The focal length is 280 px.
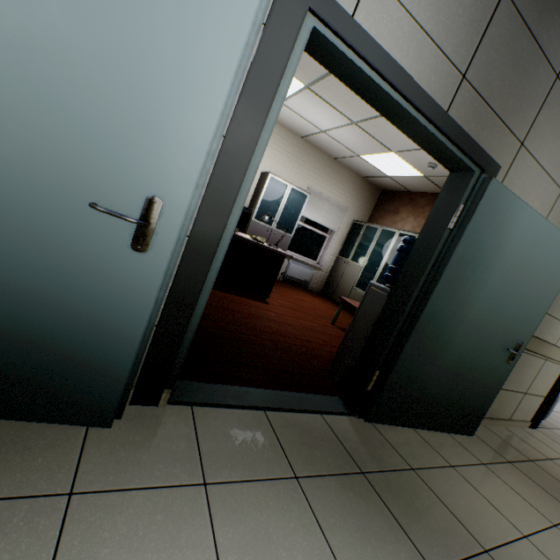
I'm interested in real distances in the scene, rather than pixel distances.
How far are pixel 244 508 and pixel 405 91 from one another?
7.30ft

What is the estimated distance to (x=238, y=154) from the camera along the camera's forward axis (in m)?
1.32

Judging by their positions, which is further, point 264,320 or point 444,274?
point 264,320

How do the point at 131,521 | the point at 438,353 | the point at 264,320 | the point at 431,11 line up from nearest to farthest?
1. the point at 131,521
2. the point at 431,11
3. the point at 438,353
4. the point at 264,320

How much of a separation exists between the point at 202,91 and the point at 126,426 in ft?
4.95

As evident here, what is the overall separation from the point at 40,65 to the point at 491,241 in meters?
2.66

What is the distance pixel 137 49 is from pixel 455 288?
7.59ft

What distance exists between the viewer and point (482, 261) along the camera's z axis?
84.2 inches

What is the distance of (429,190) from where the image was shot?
633 cm

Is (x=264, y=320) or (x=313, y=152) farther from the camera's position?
(x=313, y=152)

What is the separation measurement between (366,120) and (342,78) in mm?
3395

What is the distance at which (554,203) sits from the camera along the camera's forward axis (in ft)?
8.18

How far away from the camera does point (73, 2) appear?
2.81ft

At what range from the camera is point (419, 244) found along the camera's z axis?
2210mm

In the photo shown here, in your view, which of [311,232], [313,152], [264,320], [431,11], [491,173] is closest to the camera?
[431,11]

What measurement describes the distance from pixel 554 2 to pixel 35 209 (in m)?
3.11

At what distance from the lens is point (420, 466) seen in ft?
6.66

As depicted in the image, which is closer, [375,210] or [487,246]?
[487,246]

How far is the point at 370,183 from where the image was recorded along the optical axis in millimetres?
7582

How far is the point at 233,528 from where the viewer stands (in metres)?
1.12

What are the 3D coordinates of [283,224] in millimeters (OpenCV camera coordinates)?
(70, -1263, 6367)

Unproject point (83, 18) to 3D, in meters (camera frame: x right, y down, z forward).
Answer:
(-0.61, -0.81, 0.87)

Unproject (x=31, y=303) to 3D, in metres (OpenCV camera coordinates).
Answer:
(-0.92, 0.09, 1.04)
